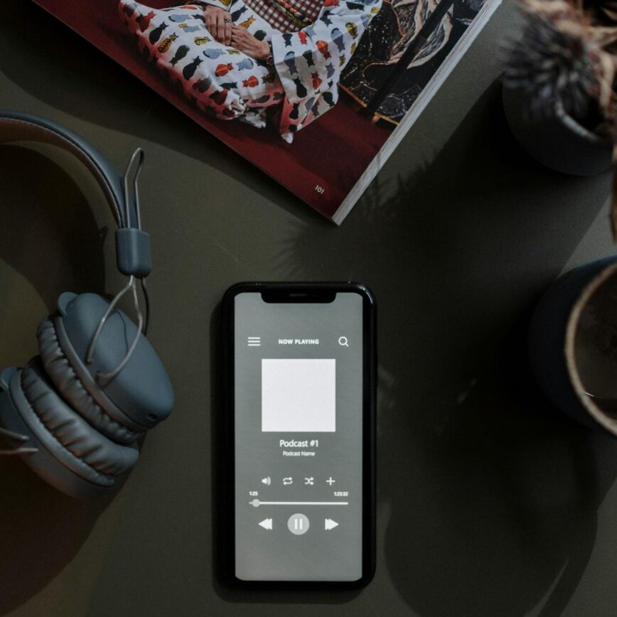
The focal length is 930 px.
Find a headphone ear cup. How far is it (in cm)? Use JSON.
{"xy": [109, 352], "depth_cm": 39.3}
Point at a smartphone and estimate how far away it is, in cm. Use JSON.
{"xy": [300, 434], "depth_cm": 44.6}
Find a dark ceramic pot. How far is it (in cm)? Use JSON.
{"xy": [555, 137], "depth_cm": 39.8}
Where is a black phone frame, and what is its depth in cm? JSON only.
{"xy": [368, 427], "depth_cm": 44.4}
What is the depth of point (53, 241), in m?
0.449
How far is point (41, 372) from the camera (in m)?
0.397
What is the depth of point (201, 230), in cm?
44.7
